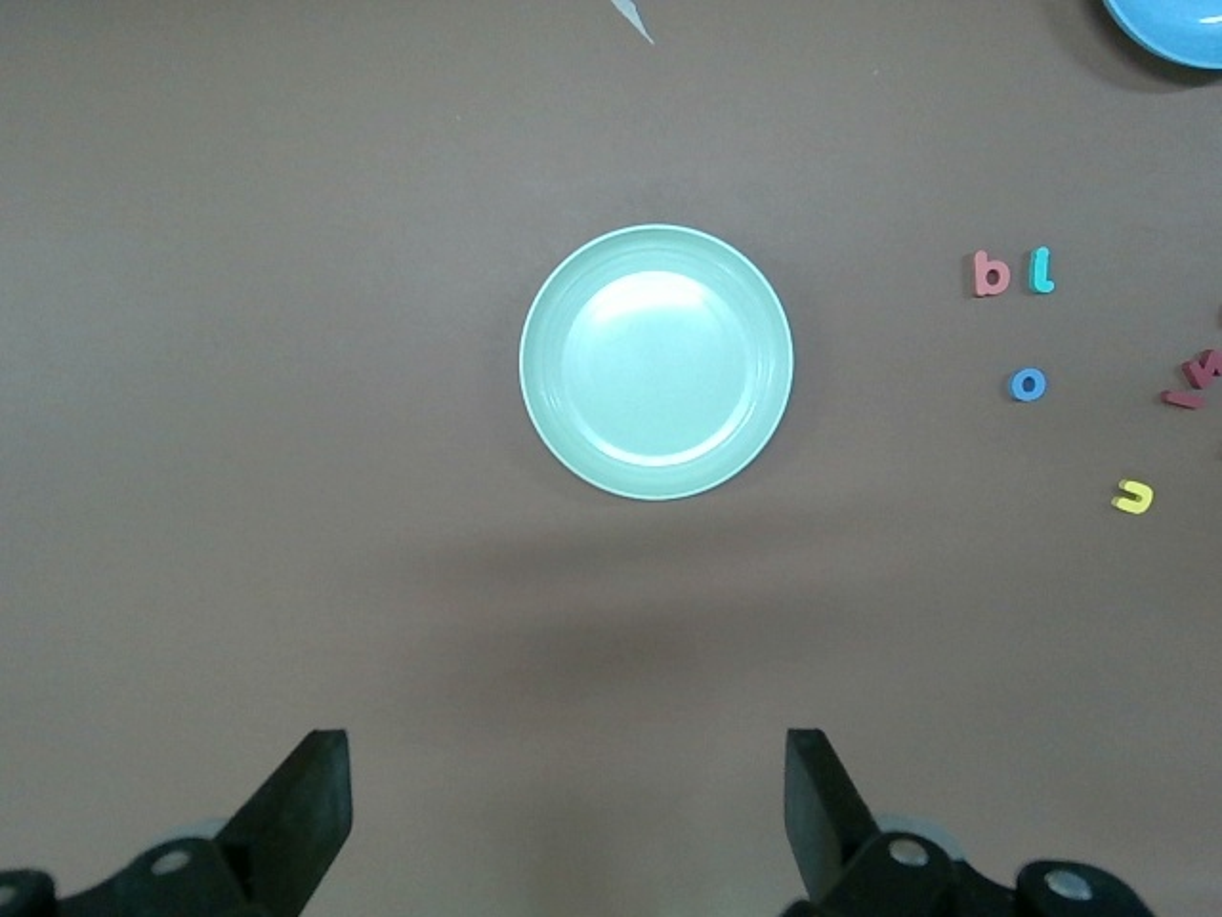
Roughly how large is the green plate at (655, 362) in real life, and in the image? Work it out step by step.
Physical span ≈ 19.7 cm
Edges: (655, 226), (655, 499)
Apparent span = 499 − 226 = 273 px
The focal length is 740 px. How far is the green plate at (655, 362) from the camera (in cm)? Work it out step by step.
Distance = focal length × physical span / apparent span = 740 × 19.7 / 273 = 53.4 cm
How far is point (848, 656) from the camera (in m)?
0.59
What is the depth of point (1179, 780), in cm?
60.3
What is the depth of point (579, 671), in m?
0.60
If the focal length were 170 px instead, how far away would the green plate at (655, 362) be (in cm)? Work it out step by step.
Distance = focal length × physical span / apparent span = 170 × 19.7 / 273 = 12.3 cm
